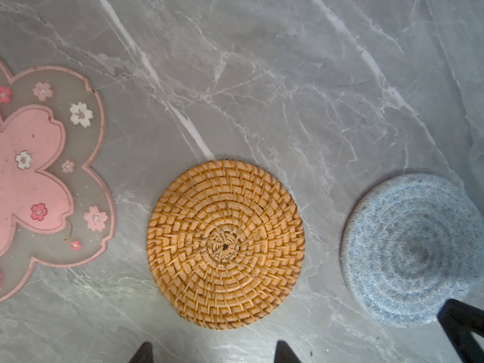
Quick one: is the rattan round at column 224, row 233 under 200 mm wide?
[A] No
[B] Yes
B
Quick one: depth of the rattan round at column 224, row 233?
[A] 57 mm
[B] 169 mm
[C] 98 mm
B
